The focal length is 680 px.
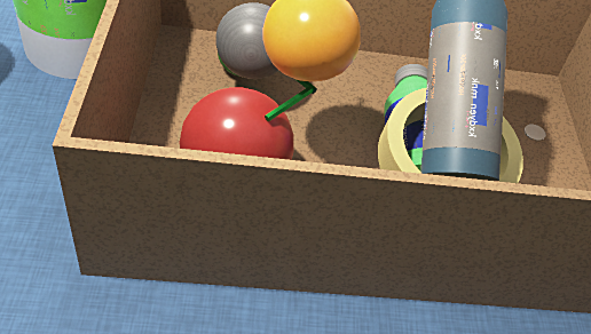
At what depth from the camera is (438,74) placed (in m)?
0.414

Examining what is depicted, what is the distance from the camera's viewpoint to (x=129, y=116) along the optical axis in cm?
51.0

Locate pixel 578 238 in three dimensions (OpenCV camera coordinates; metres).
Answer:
(0.169, 0.043, 0.396)

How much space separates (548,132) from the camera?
0.575 metres

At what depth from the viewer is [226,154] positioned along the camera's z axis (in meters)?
0.362

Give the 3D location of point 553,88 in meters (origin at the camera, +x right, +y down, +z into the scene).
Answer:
(0.239, -0.073, 0.615)

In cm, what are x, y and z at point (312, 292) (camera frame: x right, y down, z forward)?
(1.1, 8.2, 45.1)

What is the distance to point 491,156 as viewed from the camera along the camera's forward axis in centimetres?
40.1

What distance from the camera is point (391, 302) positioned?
1.483ft

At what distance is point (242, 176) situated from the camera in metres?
0.366

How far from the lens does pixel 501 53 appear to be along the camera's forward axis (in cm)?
41.2

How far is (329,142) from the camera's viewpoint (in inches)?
21.18
